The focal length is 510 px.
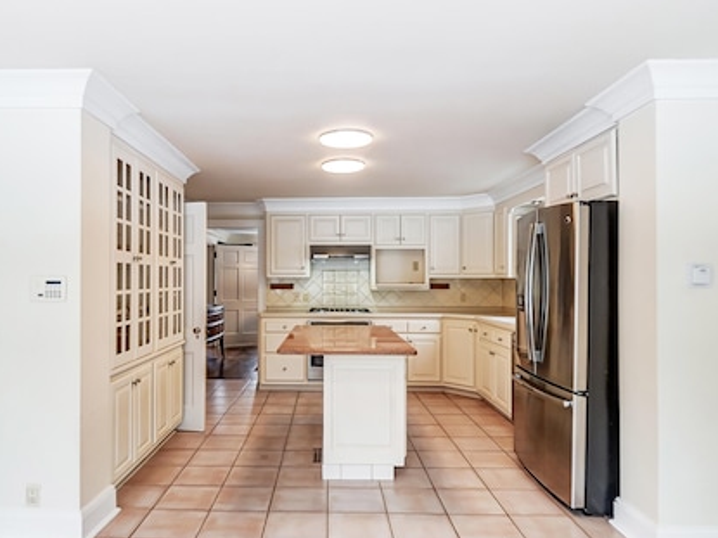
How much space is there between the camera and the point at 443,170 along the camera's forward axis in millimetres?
4715

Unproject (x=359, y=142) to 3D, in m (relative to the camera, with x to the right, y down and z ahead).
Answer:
(-0.01, -0.86, 3.45)

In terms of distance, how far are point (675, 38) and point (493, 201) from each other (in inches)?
155

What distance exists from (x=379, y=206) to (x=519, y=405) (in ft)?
10.9

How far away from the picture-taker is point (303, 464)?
3714mm

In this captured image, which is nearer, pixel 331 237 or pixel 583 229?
pixel 583 229

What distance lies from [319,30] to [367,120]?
1196mm

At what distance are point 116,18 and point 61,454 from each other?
2054mm

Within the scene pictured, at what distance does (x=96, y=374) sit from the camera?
2656 millimetres

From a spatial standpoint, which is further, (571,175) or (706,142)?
(571,175)

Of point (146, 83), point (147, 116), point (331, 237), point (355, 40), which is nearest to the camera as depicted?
point (355, 40)

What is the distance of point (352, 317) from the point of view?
20.0 ft

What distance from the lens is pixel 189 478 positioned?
336cm

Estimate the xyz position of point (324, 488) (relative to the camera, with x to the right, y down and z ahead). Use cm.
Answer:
(-23, 141, 331)

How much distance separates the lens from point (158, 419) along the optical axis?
3.71 metres

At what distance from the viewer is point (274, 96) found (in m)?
2.71

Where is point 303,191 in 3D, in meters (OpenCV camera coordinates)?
(-0.65, -0.89, 5.79)

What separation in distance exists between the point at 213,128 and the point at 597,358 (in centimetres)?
268

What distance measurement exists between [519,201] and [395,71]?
3299mm

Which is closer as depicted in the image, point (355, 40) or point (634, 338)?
point (355, 40)

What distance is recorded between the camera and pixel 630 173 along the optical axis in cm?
281

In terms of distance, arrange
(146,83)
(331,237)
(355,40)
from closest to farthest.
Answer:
1. (355,40)
2. (146,83)
3. (331,237)

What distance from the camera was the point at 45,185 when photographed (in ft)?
8.07
